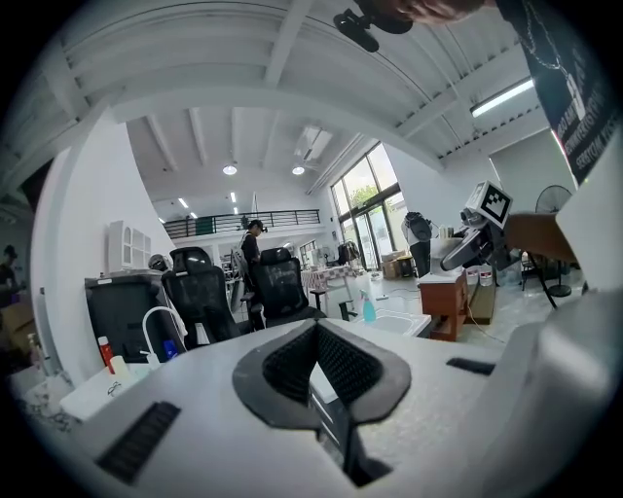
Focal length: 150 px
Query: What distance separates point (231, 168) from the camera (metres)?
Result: approx. 4.8m
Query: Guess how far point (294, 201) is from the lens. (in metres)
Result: approx. 7.4m
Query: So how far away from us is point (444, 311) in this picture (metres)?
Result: approx. 1.2m
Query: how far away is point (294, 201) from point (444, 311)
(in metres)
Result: approx. 7.3m
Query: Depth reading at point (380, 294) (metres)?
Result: approx. 2.8m
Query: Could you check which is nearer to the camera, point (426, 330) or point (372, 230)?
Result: point (426, 330)
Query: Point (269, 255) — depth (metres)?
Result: approx. 1.6m
